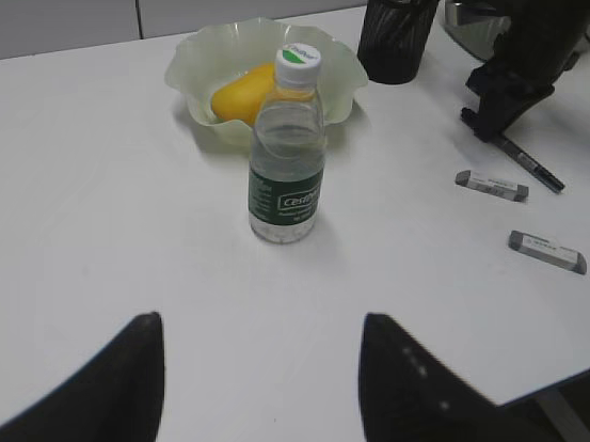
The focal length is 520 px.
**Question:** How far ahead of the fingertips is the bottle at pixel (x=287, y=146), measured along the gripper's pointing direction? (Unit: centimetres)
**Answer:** Around 27.5 cm forward.

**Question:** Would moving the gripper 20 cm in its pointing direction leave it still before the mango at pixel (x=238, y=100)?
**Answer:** Yes.

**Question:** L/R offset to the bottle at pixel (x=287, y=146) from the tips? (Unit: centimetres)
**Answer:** That's 2.4 cm right.

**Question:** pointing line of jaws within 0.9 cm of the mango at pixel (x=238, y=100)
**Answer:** No.

